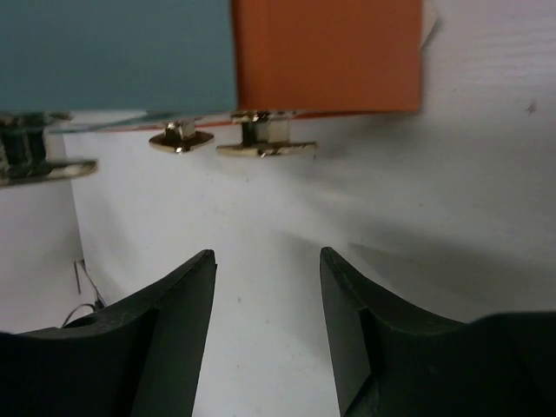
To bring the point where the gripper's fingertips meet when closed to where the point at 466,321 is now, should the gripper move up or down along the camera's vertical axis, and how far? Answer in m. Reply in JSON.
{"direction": "down", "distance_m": 0.020}

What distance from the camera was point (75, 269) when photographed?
896mm

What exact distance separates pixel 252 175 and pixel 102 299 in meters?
0.65

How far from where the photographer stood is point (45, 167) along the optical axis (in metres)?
0.07

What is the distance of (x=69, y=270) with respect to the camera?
88.7 cm

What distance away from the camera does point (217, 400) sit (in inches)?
12.48

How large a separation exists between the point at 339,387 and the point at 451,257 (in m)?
0.06

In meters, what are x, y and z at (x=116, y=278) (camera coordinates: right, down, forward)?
(-0.266, 0.110, 0.558)

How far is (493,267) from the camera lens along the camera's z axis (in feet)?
0.36

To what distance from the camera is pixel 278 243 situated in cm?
20.0

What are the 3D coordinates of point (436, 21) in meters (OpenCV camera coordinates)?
(0.051, -0.062, 0.111)

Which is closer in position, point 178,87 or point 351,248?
point 178,87

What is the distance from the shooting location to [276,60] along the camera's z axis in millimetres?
74

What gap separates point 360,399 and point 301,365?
0.455ft

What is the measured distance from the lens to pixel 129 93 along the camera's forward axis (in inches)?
2.32

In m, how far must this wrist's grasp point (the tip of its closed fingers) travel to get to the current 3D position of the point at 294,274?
0.05

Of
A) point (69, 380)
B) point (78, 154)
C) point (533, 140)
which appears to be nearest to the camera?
point (69, 380)

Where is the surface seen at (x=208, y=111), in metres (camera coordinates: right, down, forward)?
(-0.015, -0.020, 0.070)

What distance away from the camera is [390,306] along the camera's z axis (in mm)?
83

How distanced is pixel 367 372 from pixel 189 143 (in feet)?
0.47

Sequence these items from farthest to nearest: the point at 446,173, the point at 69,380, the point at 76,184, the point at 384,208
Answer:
the point at 76,184, the point at 384,208, the point at 446,173, the point at 69,380

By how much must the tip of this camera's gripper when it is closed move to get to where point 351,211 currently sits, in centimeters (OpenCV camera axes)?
(3.7, -1.9, 0.4)

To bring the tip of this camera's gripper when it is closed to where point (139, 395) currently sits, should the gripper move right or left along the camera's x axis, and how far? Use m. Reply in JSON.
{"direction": "left", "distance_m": 0.023}

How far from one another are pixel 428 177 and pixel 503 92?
0.04m

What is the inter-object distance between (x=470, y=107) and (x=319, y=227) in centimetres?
8.5

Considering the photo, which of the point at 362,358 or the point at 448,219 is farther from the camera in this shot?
the point at 448,219

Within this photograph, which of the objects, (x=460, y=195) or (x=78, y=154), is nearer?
(x=460, y=195)
